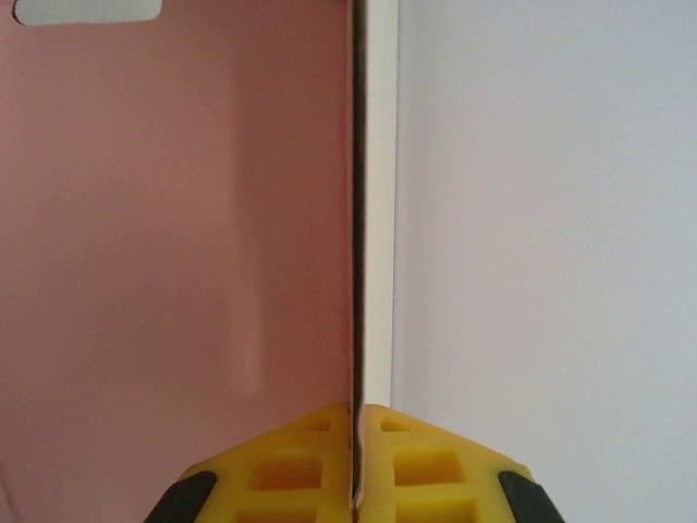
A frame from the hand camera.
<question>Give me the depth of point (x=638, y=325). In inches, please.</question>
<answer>Roughly 16 inches.</answer>
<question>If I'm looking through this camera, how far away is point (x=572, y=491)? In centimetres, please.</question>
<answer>Depth: 43 centimetres.</answer>
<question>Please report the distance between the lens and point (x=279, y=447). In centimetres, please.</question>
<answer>I'd estimate 7 centimetres.</answer>
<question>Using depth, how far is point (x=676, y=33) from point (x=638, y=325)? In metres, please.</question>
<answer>Estimated: 0.26 metres.</answer>
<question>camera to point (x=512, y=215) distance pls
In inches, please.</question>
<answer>Approximately 17 inches.</answer>
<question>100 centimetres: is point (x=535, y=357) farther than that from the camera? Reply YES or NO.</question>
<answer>NO</answer>
